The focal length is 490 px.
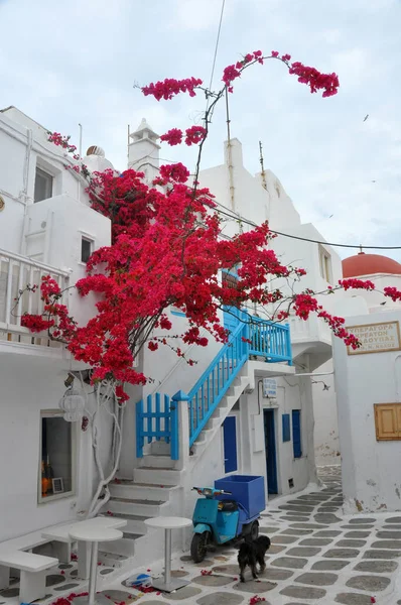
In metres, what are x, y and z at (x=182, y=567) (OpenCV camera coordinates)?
(-0.25, 3.70, 6.81)

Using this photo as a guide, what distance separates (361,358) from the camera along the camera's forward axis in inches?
418

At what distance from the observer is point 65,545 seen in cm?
686

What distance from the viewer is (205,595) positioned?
5.79 m

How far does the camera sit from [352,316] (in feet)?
35.9

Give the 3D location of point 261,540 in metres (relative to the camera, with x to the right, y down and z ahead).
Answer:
(0.79, 3.11, 6.35)

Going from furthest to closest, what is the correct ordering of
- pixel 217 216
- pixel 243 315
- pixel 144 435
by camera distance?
pixel 243 315 > pixel 217 216 > pixel 144 435

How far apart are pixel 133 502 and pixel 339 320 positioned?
15.2ft

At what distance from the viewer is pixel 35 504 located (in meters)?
6.73

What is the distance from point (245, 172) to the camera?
48.5ft

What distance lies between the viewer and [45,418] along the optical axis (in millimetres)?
7324

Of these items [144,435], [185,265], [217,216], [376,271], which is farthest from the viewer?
[376,271]

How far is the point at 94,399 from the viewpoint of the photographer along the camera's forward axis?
808 cm

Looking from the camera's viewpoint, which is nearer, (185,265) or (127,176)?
(185,265)

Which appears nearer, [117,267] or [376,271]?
[117,267]

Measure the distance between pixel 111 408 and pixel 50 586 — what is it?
295cm

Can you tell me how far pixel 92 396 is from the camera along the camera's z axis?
8.04 m

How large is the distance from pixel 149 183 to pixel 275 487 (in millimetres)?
8154

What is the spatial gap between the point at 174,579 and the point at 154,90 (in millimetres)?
5899

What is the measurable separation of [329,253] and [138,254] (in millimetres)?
9348

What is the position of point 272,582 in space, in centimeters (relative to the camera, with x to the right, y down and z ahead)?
(90, 349, 609)

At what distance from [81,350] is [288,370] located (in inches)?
255

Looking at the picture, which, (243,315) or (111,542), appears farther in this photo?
(243,315)
